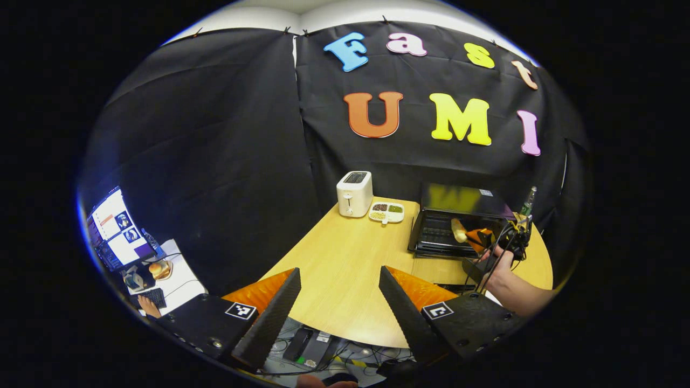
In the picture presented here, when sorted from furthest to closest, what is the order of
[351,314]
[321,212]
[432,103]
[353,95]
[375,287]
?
[321,212] → [353,95] → [432,103] → [375,287] → [351,314]

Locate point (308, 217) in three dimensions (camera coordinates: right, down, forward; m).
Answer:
(-0.225, 0.133, 1.054)

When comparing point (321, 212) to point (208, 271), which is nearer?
point (208, 271)

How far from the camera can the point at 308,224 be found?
1073mm

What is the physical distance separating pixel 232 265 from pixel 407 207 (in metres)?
0.935

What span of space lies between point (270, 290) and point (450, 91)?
1.023m

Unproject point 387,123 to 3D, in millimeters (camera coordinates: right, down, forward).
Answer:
(223, -443, 793)

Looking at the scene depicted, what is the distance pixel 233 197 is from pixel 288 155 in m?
0.368

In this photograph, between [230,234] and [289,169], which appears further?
[289,169]

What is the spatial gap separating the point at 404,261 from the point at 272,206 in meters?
0.680

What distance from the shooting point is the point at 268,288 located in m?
0.099

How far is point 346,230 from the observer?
645 mm

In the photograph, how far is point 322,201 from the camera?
45.03 inches

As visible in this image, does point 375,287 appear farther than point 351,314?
Yes

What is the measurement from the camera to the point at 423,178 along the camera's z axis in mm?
847

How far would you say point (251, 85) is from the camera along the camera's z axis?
21.12 inches

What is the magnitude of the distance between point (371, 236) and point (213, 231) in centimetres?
67.1

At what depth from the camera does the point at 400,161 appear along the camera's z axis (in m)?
0.860

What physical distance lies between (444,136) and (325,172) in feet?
2.387

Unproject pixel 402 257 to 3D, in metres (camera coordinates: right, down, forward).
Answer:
(0.185, 0.211, 0.495)

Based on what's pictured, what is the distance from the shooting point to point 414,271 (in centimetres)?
43.2

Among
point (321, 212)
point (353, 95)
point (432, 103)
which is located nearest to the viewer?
point (432, 103)

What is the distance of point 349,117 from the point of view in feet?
2.776
